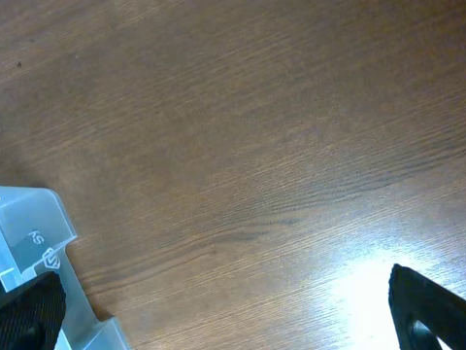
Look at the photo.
- Fingertips to the container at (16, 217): how far?
(a) 24 cm
(b) 45 cm
(c) 13 cm
- (a)
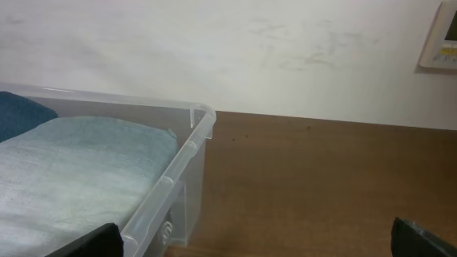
- Fingertips to the container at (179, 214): how far?
(a) 19 cm
(b) 32 cm
- (a)
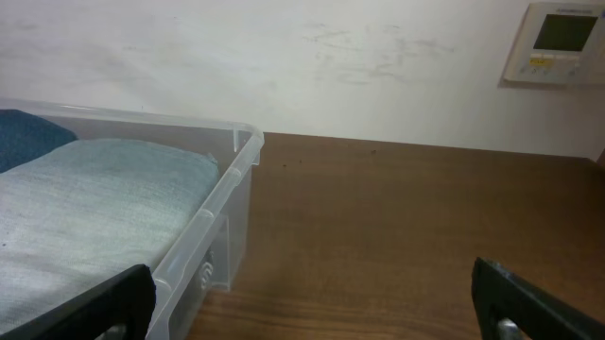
- Fingertips to the darker blue cloth at (32, 136): how far?
(a) 66 cm
(b) 32 cm
- (b)
